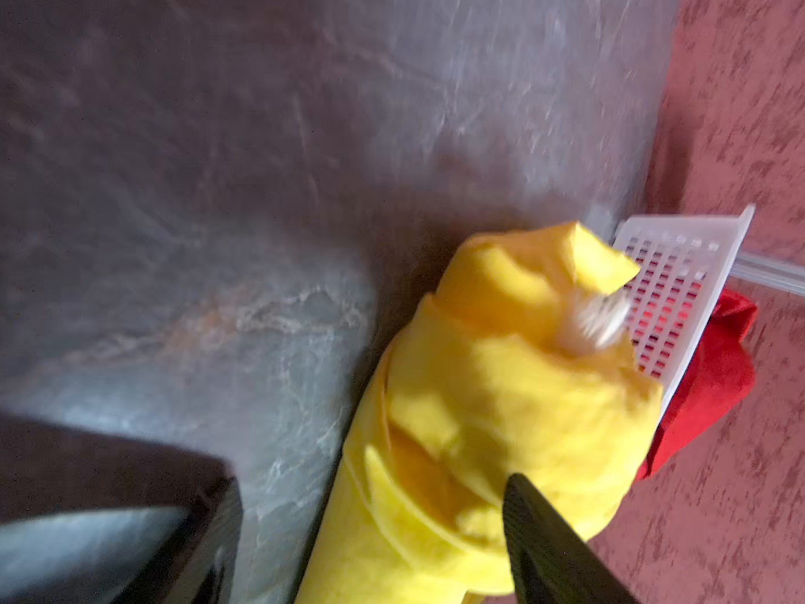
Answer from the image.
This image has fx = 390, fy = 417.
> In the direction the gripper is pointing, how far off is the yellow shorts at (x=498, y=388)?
About 0.017 metres
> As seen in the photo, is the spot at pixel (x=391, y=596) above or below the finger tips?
Below
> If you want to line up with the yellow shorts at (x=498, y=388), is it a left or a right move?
Right
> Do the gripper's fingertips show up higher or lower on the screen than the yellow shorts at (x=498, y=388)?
Lower
